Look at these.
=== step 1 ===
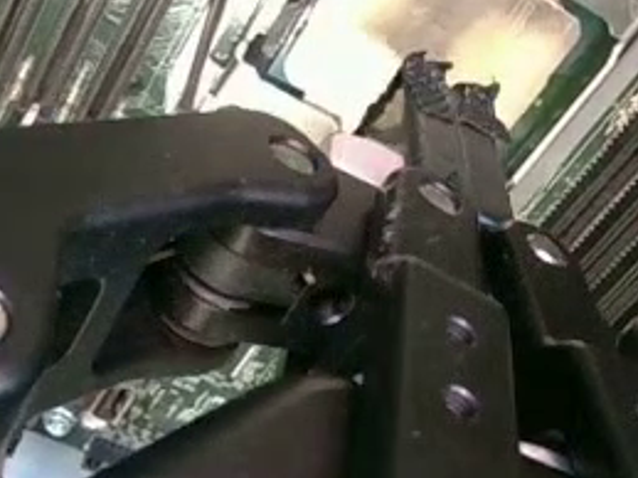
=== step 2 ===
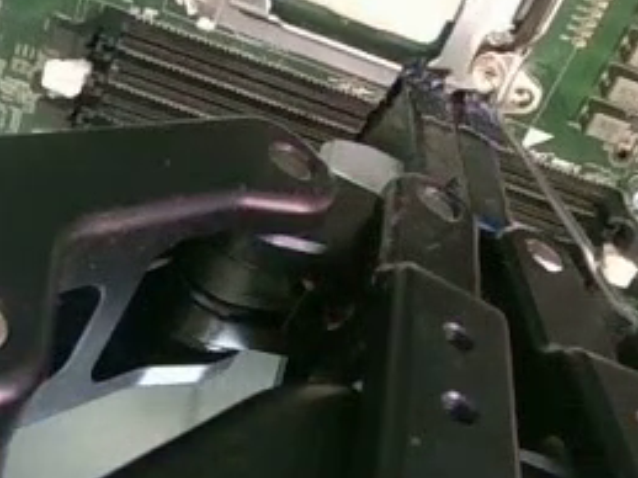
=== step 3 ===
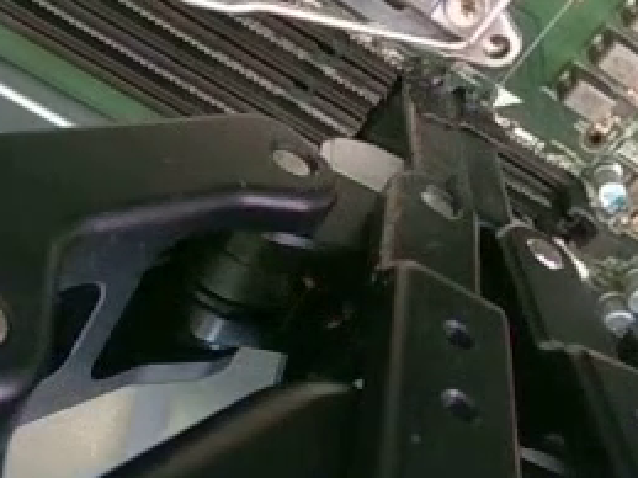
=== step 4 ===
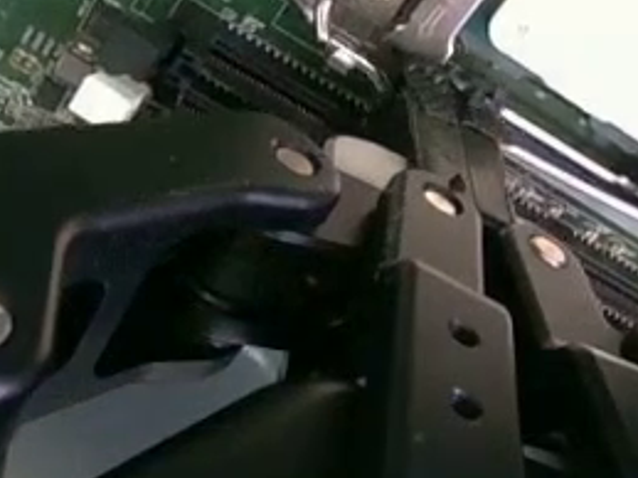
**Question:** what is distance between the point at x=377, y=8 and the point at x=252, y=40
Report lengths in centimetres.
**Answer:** 2.2

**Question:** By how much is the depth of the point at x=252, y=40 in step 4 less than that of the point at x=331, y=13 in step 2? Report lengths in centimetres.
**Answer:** 7.6

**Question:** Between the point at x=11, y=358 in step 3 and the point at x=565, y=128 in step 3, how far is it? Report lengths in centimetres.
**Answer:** 16.4

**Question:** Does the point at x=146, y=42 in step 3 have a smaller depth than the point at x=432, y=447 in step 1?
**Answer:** Nope

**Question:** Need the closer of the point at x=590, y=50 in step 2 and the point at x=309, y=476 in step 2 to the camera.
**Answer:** point at x=309, y=476 in step 2

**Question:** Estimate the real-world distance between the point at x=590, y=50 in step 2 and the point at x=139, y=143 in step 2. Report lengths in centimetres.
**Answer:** 16.2

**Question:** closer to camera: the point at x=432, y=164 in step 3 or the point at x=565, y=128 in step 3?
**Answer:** point at x=432, y=164 in step 3

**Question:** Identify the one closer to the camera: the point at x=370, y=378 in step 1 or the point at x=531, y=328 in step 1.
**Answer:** point at x=370, y=378 in step 1

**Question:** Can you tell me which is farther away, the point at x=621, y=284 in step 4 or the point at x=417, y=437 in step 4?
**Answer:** point at x=621, y=284 in step 4

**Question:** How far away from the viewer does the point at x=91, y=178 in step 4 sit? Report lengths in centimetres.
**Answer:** 9.2

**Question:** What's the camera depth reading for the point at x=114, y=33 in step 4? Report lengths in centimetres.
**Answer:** 13.3

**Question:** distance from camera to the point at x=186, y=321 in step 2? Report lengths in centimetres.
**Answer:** 10.8

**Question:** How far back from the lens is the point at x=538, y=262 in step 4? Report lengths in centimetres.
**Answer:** 12.1

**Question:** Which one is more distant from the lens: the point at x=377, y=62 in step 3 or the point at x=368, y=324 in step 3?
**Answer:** point at x=377, y=62 in step 3

